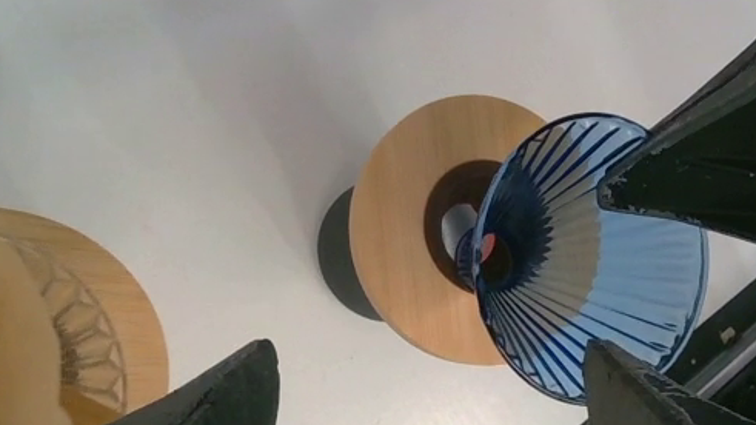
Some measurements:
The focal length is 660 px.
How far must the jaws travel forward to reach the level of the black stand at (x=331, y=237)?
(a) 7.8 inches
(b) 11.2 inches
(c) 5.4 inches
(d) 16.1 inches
a
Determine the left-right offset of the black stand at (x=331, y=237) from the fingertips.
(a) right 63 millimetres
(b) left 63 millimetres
b
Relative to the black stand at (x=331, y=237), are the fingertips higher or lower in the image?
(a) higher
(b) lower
b
